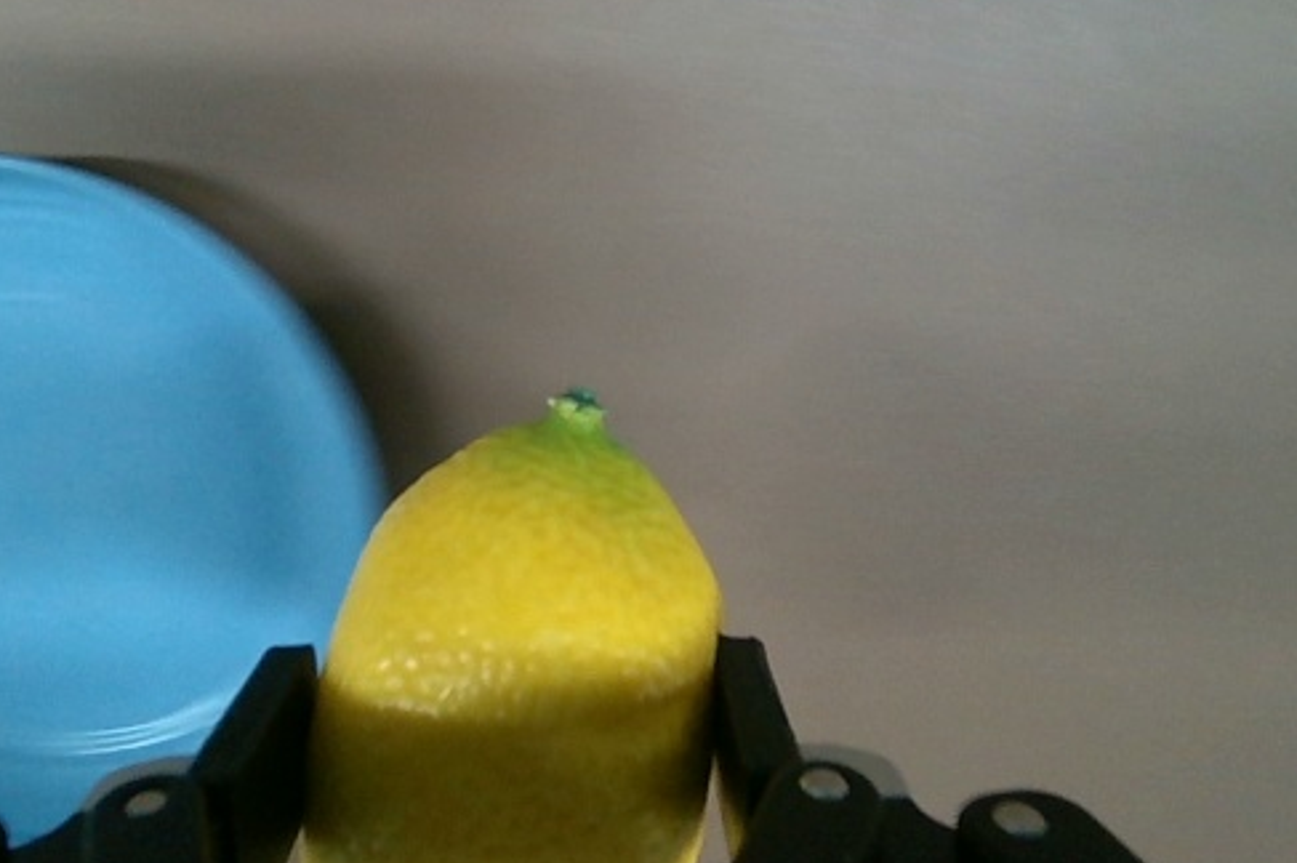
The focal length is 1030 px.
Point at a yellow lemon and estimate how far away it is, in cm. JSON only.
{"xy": [510, 685], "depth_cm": 13.1}
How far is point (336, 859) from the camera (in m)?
0.134
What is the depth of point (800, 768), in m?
0.115
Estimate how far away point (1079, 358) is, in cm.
27.9
